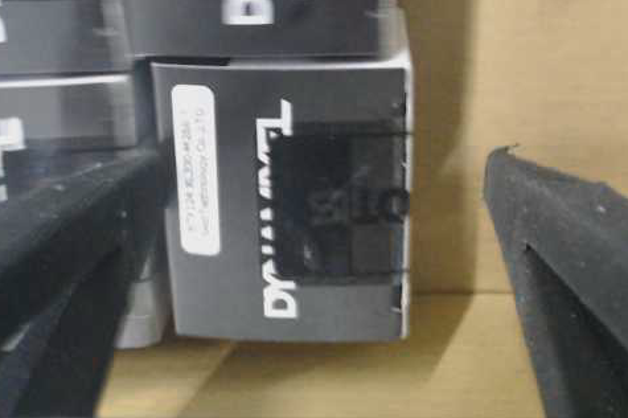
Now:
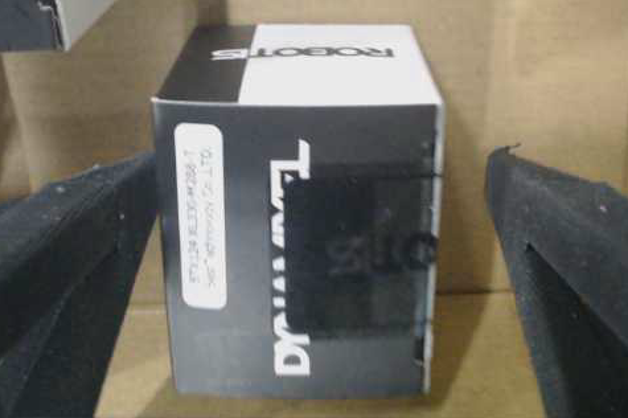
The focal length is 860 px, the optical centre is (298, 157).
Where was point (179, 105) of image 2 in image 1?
moved
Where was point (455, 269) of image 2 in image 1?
out of view
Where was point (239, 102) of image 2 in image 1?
moved
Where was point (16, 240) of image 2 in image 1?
on the gripper
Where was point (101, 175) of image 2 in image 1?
on the gripper
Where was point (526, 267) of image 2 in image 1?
on the gripper
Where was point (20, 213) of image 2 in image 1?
on the gripper
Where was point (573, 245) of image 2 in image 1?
on the gripper
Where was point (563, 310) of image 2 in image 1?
on the gripper
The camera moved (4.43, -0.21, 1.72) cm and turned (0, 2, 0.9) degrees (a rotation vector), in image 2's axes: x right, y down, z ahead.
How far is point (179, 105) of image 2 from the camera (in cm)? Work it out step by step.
Same point in image 1: it moved, so can't triangulate
Depth ≈ 13.3 cm
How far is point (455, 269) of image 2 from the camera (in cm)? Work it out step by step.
Same point in image 1: out of view, so can't triangulate
Depth ≈ 20.6 cm
